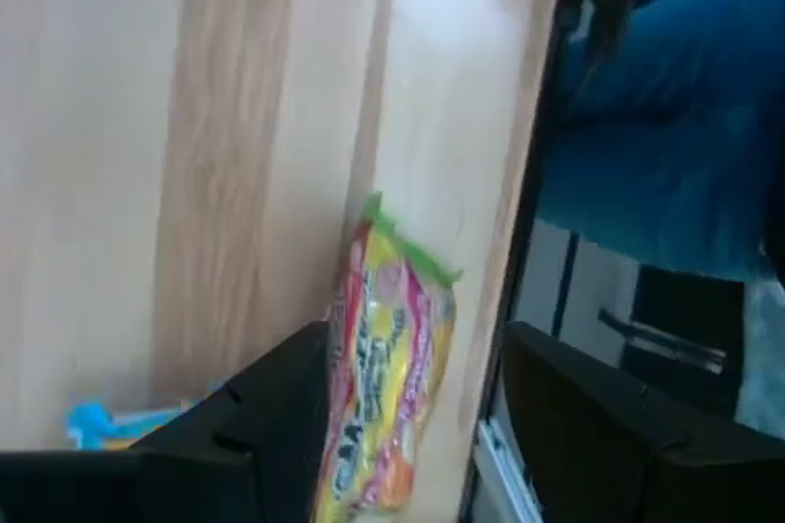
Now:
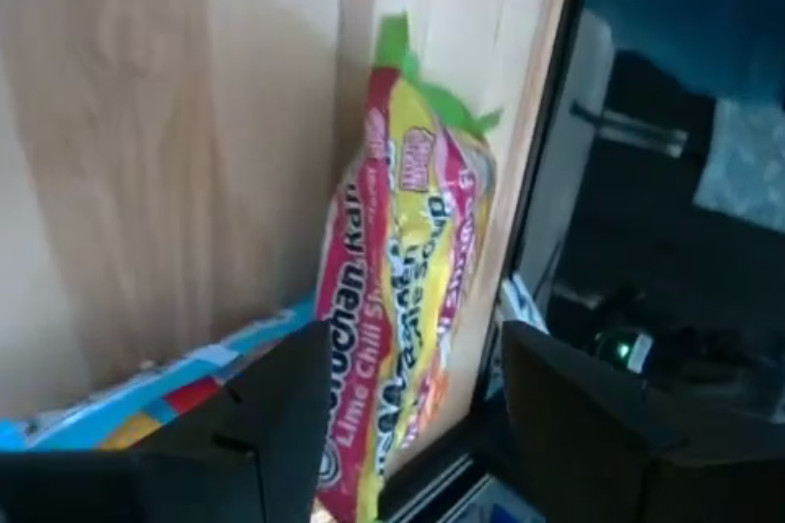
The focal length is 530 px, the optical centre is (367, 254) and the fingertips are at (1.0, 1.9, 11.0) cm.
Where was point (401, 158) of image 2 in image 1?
[376, 279]
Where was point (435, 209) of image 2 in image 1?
[397, 317]
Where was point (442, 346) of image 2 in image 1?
[403, 432]
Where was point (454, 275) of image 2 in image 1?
[412, 374]
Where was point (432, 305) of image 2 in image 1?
[392, 389]
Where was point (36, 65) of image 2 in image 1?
[174, 199]
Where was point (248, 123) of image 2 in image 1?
[282, 248]
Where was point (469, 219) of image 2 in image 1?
[425, 332]
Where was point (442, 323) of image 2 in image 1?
[402, 410]
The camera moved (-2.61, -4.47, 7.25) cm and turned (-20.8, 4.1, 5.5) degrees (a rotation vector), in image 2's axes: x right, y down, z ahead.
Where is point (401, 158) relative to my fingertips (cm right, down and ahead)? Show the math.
Same point in image 1: (376, 279)
Lens distortion: small
Corrected for the turn = (376, 279) rotated by (20.8, -4.1, -5.5) degrees = (330, 82)
Disparity in y = 82 - 158 = -76 px
Pixels from centre = 82 - 254 = -172 px
Depth = (focal length * move down - pixels from centre * move ahead) / disparity = (530 * (-4.47) - (-172) * 7.25) / (-76) = (-2369.1 - (-1247)) / (-76) = -1122.1 / (-76) = 14.8 cm
Right of the camera = (x - centre x) * depth / focal length = (401 - 367) * 14.8 / 530 = 0.9 cm
Down from the camera = (y - centre y) * depth / focal length = (158 - 254) * 14.8 / 530 = -2.7 cm
From the fingertips = (right, down, depth) - fingertips = (0.9, -2.7, 14.8) - (1.0, 1.9, 11.0) = (-0.1, -4.6, 3.8) cm
If I closed now, would that point be between the fingertips? no
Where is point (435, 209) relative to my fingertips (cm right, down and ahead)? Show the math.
Same point in image 1: (397, 317)
Lens distortion: small
Corrected for the turn = (397, 317) rotated by (20.8, -4.1, -5.5) degrees = (355, 121)
Disparity in y = 121 - 209 = -88 px
Pixels from centre = 121 - 254 = -133 px
Depth = (focal length * move down - pixels from centre * move ahead) / disparity = (530 * (-4.47) - (-133) * 7.25) / (-88) = (-2369.1 - (-964.25)) / (-88) = -1404.85 / (-88) = 16.0 cm
Right of the camera = (x - centre x) * depth / focal length = (435 - 367) * 16.0 / 530 = 2.1 cm
Down from the camera = (y - centre y) * depth / focal length = (209 - 254) * 16.0 / 530 = -1.4 cm
From the fingertips = (right, down, depth) - fingertips = (2.1, -1.4, 16.0) - (1.0, 1.9, 11.0) = (1.1, -3.3, 5.0) cm
If I closed now, would that point be between the fingertips? no
